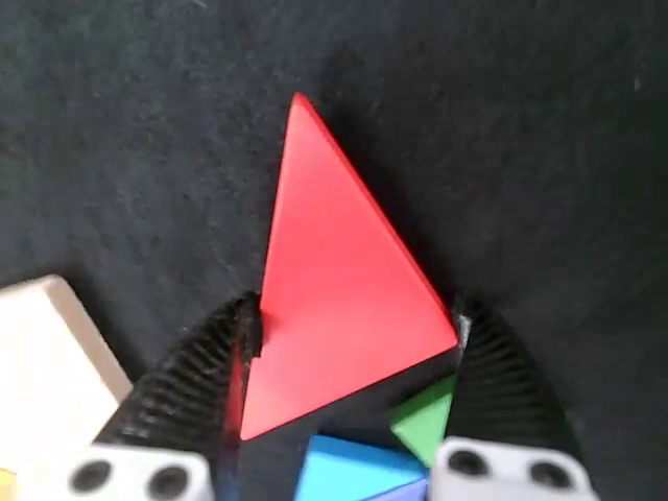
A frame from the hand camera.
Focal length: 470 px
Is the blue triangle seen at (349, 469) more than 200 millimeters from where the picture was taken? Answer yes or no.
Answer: No
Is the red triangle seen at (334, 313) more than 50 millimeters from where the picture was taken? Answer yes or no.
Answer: Yes
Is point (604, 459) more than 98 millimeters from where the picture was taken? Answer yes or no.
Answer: Yes
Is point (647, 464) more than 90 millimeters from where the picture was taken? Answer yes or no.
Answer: Yes
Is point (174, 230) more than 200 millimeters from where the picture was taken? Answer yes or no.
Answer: No
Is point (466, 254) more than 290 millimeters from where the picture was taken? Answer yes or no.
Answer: No
